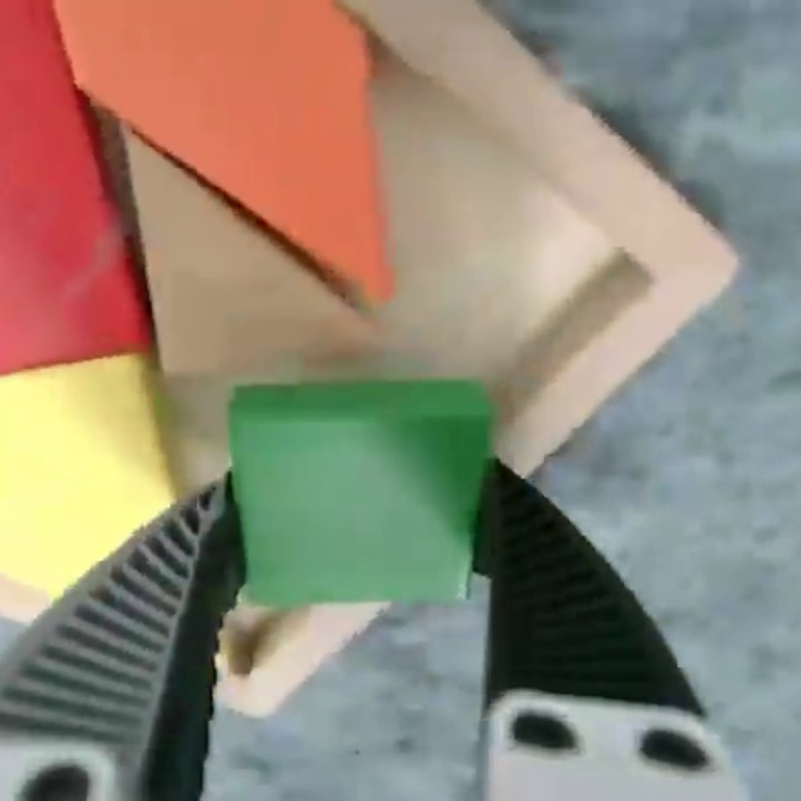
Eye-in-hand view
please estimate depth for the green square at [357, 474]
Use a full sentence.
In camera coordinates, the green square at [357, 474] has a depth of 112 millimeters.

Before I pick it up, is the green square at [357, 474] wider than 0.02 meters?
yes

